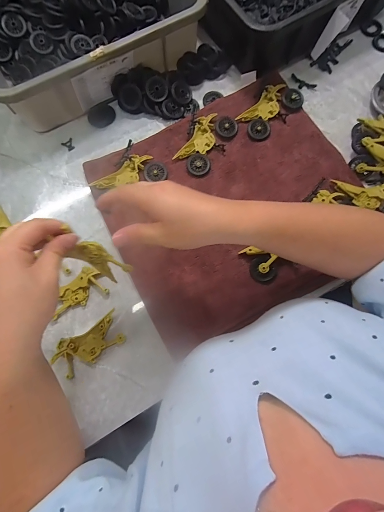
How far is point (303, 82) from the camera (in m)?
0.488
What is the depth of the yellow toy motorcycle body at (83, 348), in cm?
38.1
